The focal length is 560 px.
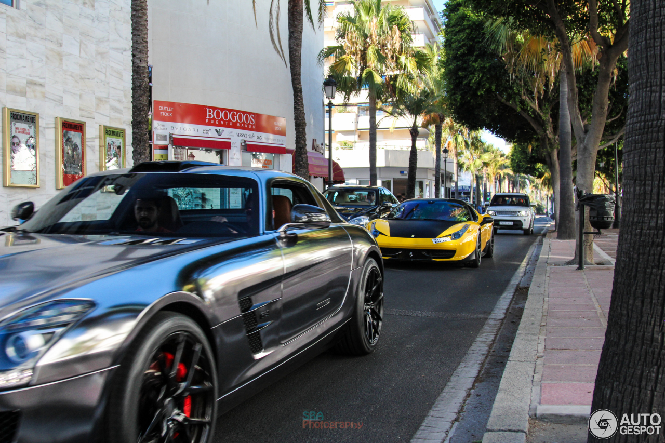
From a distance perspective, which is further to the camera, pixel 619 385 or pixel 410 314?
pixel 410 314

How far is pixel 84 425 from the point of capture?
1.88 meters

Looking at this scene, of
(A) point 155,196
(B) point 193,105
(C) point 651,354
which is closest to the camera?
(C) point 651,354

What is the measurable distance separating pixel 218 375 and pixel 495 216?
21273 millimetres

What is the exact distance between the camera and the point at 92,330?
198 centimetres

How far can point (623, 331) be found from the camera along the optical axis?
7.88 ft

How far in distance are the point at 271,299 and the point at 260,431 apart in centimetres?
80

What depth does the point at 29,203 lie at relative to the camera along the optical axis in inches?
168

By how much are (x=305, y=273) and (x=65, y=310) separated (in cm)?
170

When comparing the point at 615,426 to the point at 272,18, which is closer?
the point at 615,426

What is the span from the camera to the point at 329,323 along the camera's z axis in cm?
390

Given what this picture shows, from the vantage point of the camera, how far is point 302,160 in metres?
17.0

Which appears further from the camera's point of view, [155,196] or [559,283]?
[559,283]

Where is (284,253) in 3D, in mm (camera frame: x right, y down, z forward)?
(-286, 191, 3361)

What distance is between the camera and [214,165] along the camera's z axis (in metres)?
3.98

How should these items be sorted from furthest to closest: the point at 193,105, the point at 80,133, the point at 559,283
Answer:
the point at 193,105 → the point at 80,133 → the point at 559,283

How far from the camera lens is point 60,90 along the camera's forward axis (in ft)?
42.3

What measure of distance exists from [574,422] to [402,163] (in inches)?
1906

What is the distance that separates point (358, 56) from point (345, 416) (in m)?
23.8

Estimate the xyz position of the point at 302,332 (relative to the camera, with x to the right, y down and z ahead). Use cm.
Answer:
(-18, 69, 345)

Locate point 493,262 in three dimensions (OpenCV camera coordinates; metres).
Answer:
(3.55, 0.89, 12.31)

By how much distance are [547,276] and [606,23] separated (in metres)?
5.62

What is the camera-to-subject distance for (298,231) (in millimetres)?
3711
